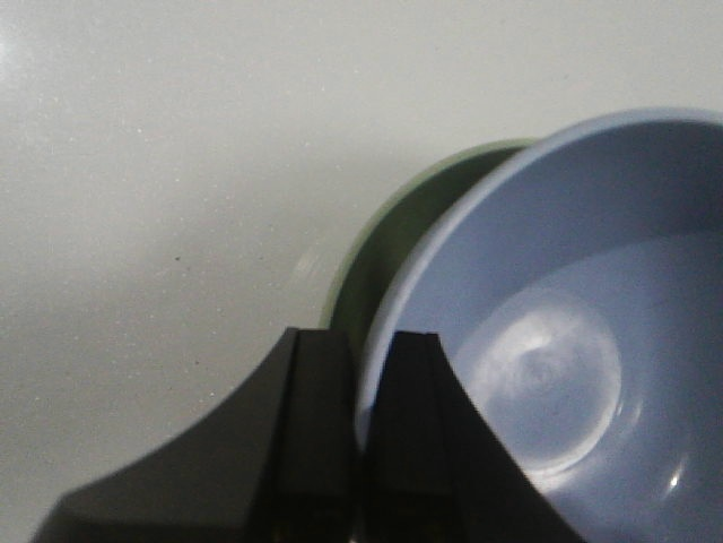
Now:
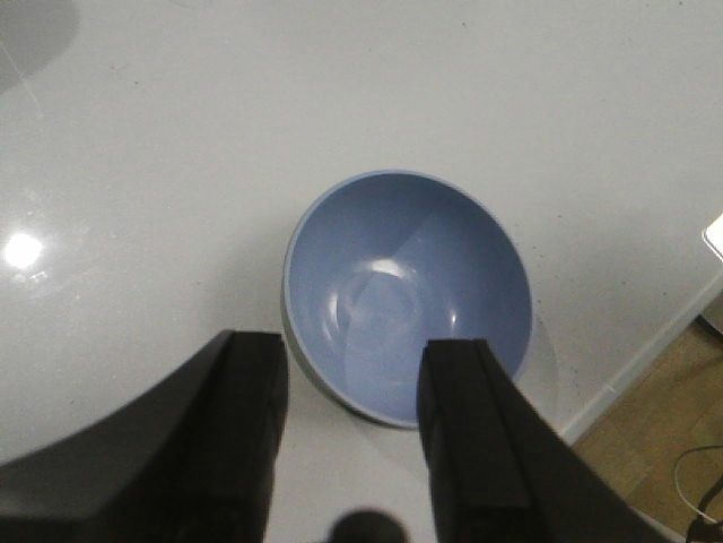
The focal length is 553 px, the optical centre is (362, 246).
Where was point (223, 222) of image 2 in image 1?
[236, 150]
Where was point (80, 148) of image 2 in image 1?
out of view
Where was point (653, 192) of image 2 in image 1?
out of view
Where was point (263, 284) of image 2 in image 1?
[293, 277]
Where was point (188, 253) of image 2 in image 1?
[166, 200]
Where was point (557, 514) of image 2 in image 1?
on the gripper
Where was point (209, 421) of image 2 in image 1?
on the gripper
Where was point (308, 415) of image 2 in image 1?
hidden
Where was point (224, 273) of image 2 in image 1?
[227, 246]
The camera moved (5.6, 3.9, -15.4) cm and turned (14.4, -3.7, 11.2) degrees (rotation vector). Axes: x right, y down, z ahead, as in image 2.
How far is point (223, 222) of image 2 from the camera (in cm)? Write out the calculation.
Same point in image 1: (236, 150)
Lens distortion: small
Without the rotation = (236, 150) rotated by (-14.4, 3.7, -11.2) degrees = (271, 312)
Parallax in y = 312 - 222 = 90 px
Pixels from centre = 312 - 246 = 66 px
Depth = (focal length * move down - pixels from centre * move ahead) / parallax = (553 * 3.9 - 66 * (-15.4)) / 90 = (2156.7 - (-1016.4)) / 90 = 3173.1 / 90 = 35.3 cm
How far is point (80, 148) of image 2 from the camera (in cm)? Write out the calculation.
Same point in image 1: out of view, so can't triangulate
Estimated depth: about 35.7 cm
